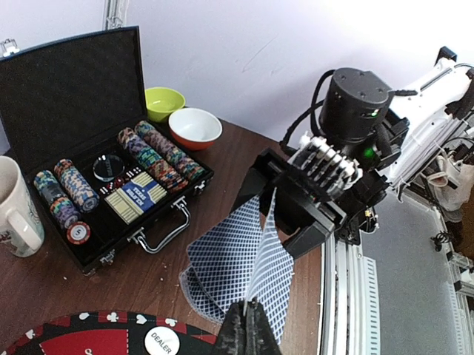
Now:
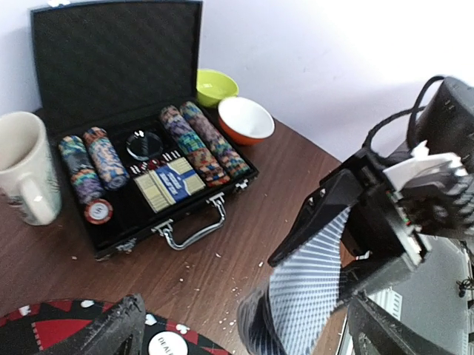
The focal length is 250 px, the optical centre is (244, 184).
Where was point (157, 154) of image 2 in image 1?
[121, 174]
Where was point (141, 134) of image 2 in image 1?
[103, 158]
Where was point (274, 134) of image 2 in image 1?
[223, 134]
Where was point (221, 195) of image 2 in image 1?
[182, 198]
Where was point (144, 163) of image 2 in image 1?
[111, 183]
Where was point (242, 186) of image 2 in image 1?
[200, 186]
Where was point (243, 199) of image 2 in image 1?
[204, 198]
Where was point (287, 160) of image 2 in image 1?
[240, 156]
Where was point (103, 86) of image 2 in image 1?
[62, 120]
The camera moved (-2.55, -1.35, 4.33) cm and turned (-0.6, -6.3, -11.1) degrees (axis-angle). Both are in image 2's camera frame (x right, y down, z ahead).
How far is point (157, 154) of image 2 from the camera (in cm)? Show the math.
Match in image 1: (121, 174)
Lens distortion: too large to triangulate
Depth ≈ 39.7 cm
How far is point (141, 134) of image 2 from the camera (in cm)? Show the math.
Match in image 1: (103, 158)
Lens distortion: too large to triangulate
Depth ≈ 41.0 cm
